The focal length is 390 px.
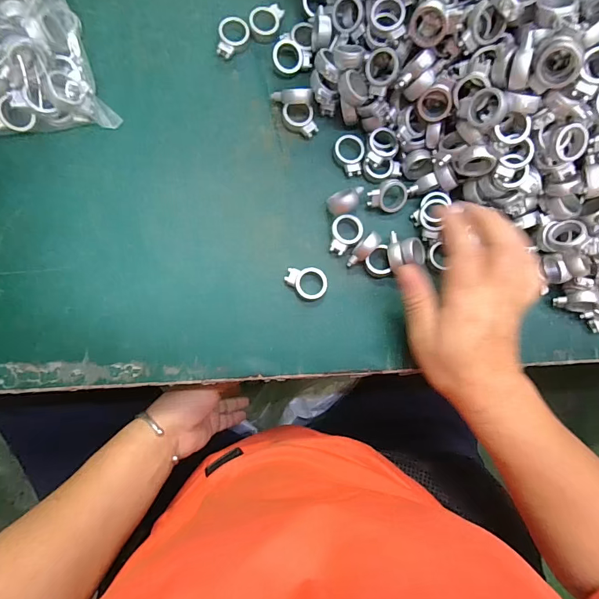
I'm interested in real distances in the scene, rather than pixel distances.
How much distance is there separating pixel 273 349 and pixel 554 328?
24.9 cm

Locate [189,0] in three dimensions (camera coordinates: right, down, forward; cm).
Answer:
(-9.4, -25.6, 35.2)

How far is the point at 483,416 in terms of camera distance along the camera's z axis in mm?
269

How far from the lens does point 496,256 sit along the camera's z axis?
26.3cm

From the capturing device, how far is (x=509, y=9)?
25.8cm

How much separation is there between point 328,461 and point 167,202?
248mm

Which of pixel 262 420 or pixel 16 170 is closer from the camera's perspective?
pixel 16 170

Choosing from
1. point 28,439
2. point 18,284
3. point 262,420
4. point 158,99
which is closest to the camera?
point 18,284

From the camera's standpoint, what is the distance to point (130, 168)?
33.0 centimetres

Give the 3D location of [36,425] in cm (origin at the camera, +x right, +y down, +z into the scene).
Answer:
(-29.2, 14.0, 44.1)

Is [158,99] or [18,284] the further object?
[158,99]

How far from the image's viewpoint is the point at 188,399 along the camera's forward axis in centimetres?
36.7

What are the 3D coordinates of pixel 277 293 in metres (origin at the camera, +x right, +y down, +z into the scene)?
(-0.018, -0.004, 0.324)

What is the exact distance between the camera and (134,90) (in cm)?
33.6

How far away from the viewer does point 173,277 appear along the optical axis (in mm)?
320

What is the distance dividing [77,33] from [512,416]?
1.440ft

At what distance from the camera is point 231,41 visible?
0.343m

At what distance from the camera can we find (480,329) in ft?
0.861

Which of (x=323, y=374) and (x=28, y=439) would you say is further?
(x=28, y=439)

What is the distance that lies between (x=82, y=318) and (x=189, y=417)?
0.127 m

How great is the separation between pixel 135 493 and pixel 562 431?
33.1 cm

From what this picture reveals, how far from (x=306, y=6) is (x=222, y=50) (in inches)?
3.26

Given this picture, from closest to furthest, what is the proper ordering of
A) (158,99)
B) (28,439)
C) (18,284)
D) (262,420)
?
(18,284) < (158,99) < (28,439) < (262,420)
